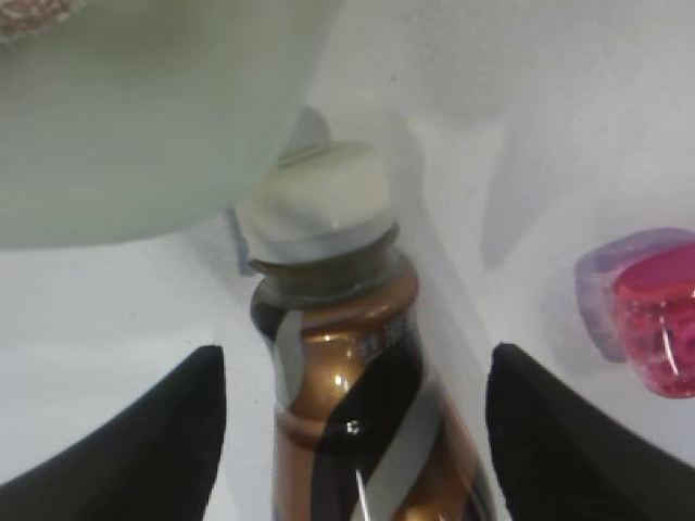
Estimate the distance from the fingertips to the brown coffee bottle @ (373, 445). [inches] It measures 0.6 in.
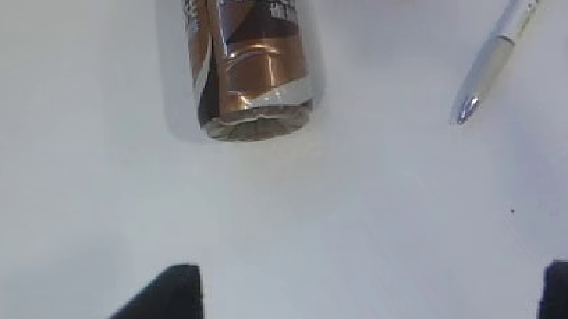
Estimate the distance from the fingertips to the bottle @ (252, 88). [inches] It measures 8.5 in.
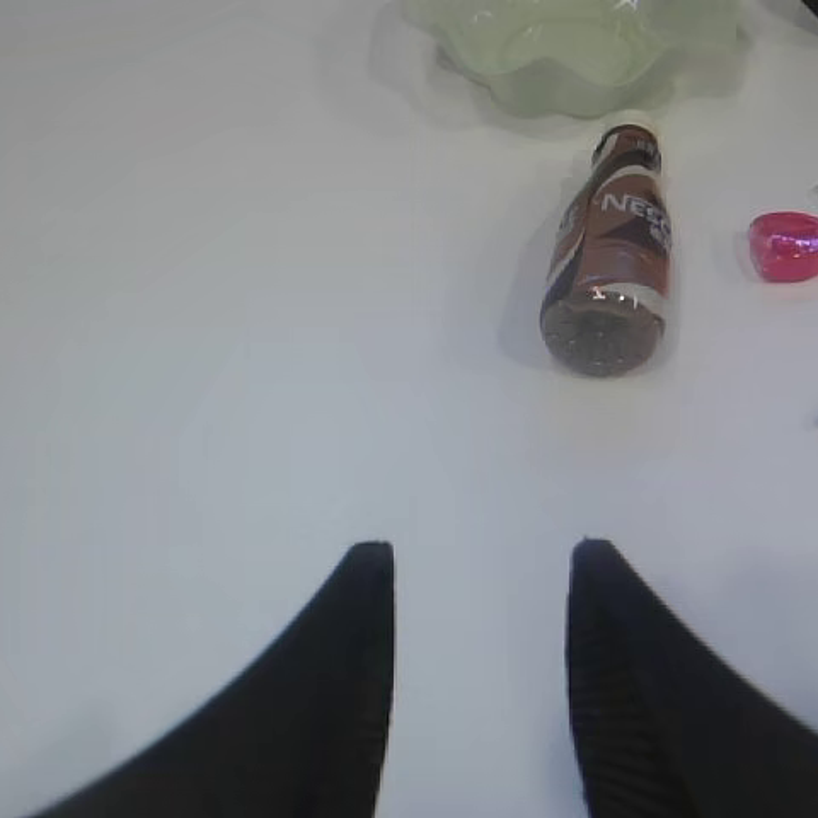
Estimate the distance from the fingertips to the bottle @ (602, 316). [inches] It measures 10.6 in.
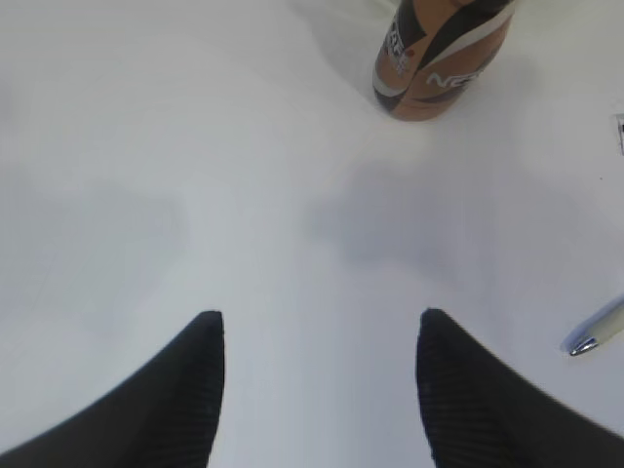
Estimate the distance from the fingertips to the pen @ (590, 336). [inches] It measures 9.8 in.
